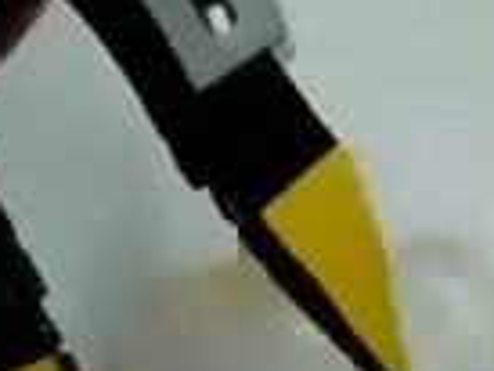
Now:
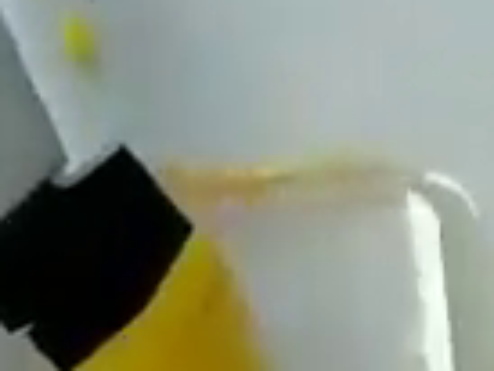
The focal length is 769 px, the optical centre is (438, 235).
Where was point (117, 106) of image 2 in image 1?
[90, 250]
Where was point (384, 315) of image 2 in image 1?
out of view
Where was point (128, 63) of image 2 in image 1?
[91, 212]
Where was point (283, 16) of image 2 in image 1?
hidden
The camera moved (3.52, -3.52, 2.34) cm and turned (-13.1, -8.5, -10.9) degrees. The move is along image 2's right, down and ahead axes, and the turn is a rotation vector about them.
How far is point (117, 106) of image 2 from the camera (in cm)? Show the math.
In image 1: (90, 250)
Lens distortion: too large to triangulate
Depth ≈ 28.5 cm
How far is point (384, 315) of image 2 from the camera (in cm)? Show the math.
In image 1: out of view, so can't triangulate
Depth ≈ 23.4 cm
